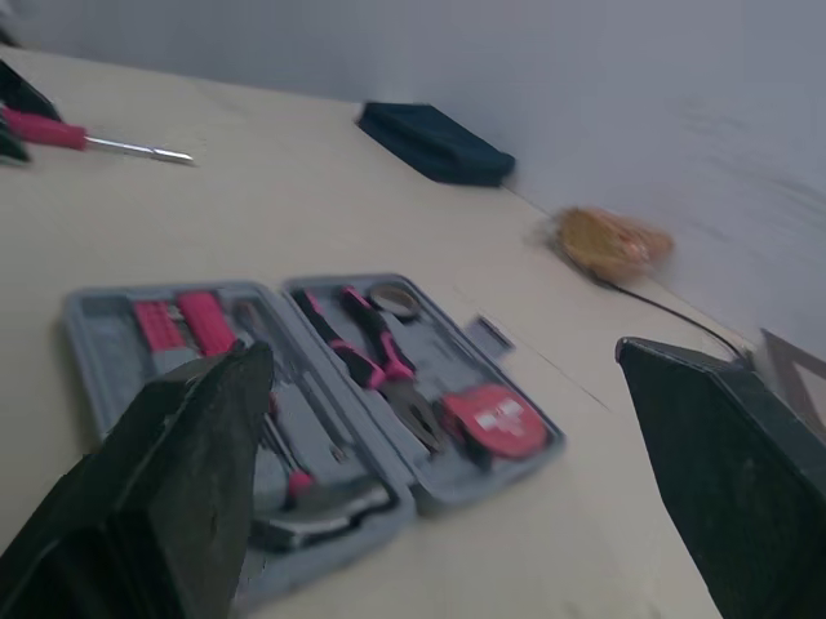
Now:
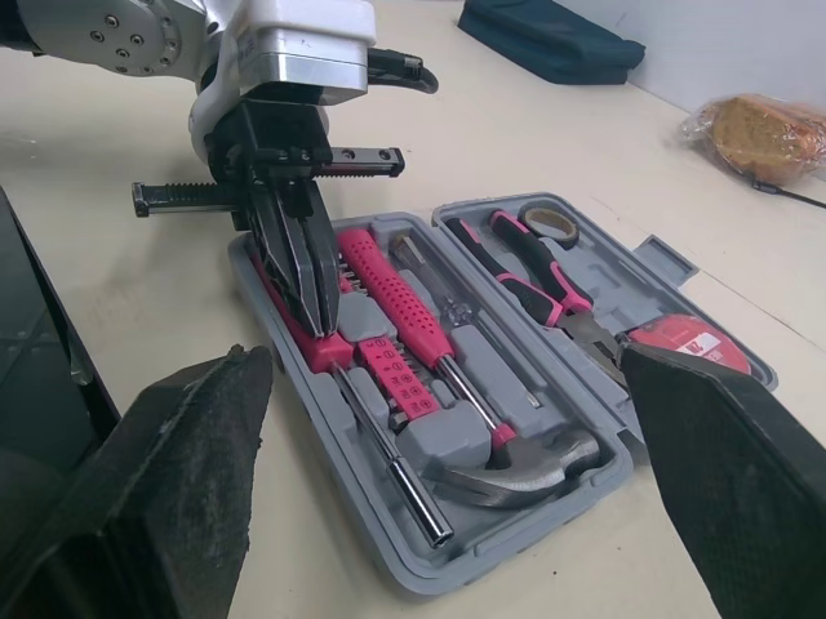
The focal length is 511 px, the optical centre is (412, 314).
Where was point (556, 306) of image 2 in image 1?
[379, 372]
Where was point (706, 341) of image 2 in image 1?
[507, 407]
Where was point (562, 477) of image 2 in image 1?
[345, 521]
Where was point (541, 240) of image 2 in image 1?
[380, 314]
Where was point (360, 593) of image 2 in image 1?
out of view
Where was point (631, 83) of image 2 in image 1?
[505, 187]
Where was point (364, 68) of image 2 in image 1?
moved
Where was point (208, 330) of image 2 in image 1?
[26, 378]
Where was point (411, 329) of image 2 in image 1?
hidden
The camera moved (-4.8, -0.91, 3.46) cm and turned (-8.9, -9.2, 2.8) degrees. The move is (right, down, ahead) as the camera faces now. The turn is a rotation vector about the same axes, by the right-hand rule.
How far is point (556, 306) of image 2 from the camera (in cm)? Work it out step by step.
Same point in image 1: (379, 372)
Lens distortion: small
Corrected for the turn = (379, 372) rotated by (8.9, 9.2, -2.8) degrees = (462, 292)
Parallax in x = 462 - 556 = -94 px
Pixels from centre = 462 - 412 = 50 px
Depth = (focal length · move right - pixels from centre · move ahead) / parallax = (511 · (-4.8) - 50 · 3.46) / (-94) = (-2452.8 - 173) / (-94) = -2625.8 / (-94) = 27.9 cm
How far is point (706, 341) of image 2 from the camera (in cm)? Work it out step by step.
Same point in image 1: (507, 407)
Lens distortion: small
Corrected for the turn = (507, 407) rotated by (8.9, 9.2, -2.8) degrees = (596, 322)
Parallax in x = 596 - 706 = -110 px
Pixels from centre = 596 - 412 = 184 px
Depth = (focal length · move right - pixels from centre · move ahead) / parallax = (511 · (-4.8) - 184 · 3.46) / (-110) = (-2452.8 - 636.64) / (-110) = -3089.44 / (-110) = 28.1 cm
